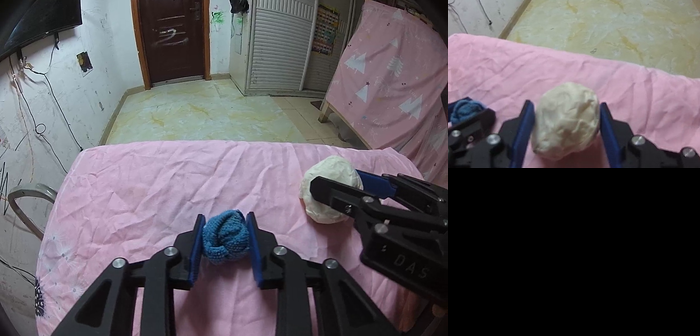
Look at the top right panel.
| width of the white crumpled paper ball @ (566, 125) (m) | 0.041 |
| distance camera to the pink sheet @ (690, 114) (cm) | 11.2 |
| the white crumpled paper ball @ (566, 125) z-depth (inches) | 3.8 |
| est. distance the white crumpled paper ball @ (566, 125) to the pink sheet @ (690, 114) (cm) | 10.3 |
